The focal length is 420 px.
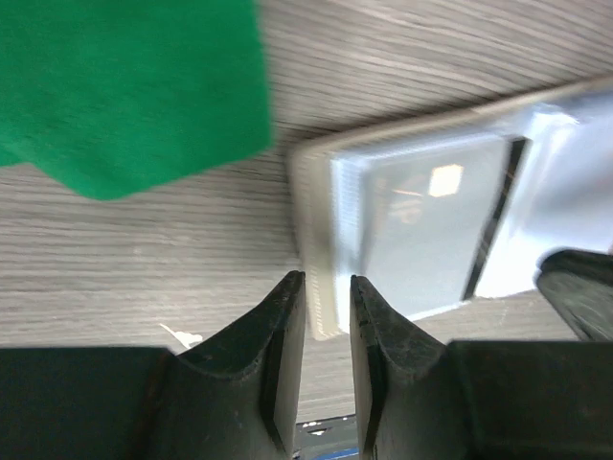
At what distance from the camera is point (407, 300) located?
17.2cm

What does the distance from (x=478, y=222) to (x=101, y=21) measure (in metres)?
0.13

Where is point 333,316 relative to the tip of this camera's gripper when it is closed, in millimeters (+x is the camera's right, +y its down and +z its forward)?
(4, 17, 20)

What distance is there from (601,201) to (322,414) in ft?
0.65

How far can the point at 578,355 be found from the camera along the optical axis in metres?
0.03

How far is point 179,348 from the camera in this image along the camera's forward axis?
0.572 ft

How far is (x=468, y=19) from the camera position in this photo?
0.11 meters

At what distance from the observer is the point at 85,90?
0.09m

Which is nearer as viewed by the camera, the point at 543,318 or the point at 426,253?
the point at 426,253

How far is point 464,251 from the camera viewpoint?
0.16m

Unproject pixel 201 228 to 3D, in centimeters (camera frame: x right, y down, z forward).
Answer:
(-3.3, 0.0, 13.4)

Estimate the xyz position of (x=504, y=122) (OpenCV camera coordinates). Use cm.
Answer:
(6.3, -3.5, 12.9)

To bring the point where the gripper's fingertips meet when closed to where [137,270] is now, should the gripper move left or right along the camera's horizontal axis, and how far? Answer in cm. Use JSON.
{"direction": "left", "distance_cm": 6.2}

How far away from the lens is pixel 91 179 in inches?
3.80

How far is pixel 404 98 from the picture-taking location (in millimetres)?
119

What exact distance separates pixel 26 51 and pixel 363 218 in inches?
3.67

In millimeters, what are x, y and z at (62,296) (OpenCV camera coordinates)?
(-79, 22, 138)

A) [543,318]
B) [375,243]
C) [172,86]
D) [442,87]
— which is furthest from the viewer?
[543,318]

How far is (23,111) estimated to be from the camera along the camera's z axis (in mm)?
83

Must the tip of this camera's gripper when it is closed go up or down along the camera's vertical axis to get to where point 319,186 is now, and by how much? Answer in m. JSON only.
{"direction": "up", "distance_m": 0.032}

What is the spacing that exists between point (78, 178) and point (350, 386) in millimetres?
199

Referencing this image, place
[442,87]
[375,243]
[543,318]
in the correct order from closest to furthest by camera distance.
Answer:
[442,87] < [375,243] < [543,318]

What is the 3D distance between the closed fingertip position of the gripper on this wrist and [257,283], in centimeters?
2.7

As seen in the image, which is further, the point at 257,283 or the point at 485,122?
the point at 257,283

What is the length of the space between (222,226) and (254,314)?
41 millimetres

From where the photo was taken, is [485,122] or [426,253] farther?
[426,253]

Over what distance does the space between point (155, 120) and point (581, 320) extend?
0.484ft
